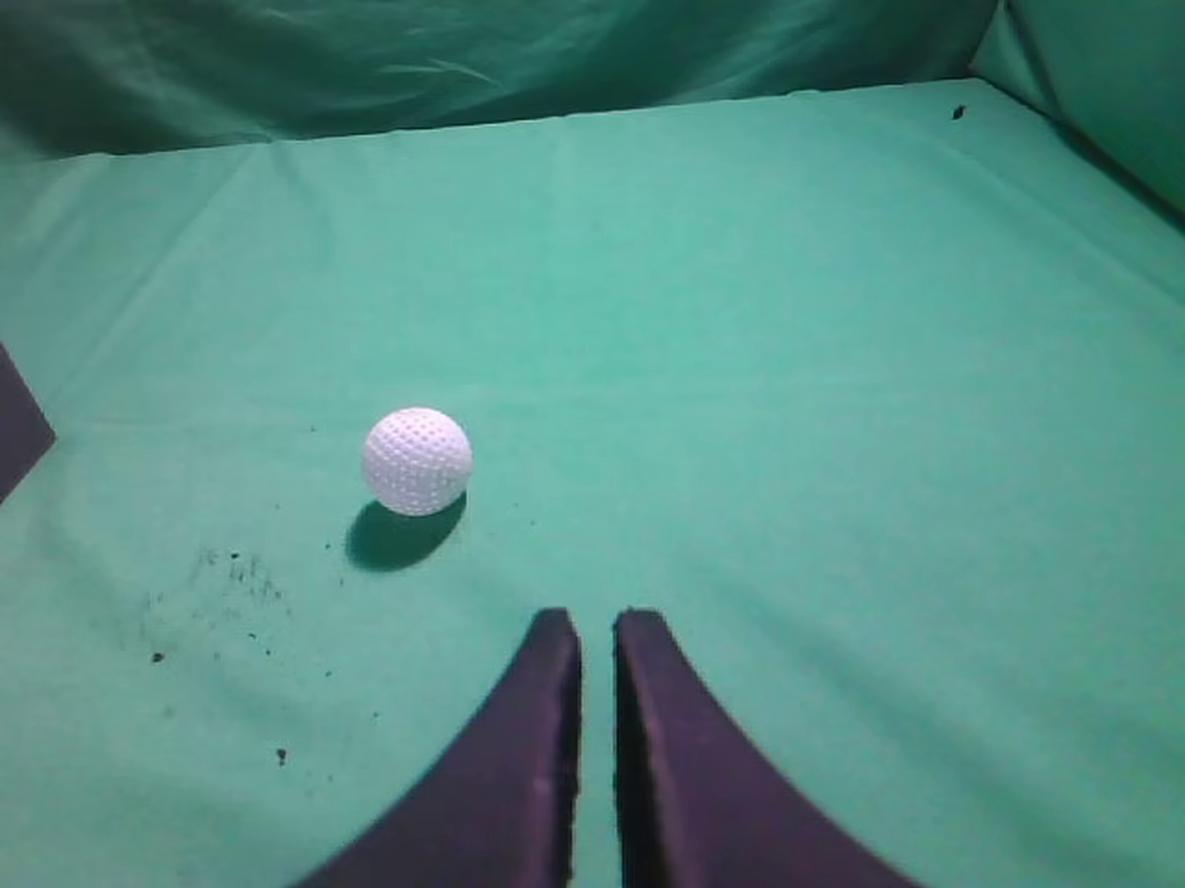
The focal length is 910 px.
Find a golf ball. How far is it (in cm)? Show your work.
Location: (417, 461)
Opposite edges: (361, 462), (473, 462)
Size in pixels = 473 - 361 = 112 px
Actual size ≈ 4.0 cm
Depth = focal length · actual size / size in pixels = 910 · 4.0 / 112 = 32.5 cm
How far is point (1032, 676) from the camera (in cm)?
26.6
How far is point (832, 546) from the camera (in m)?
0.314
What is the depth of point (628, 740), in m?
0.094
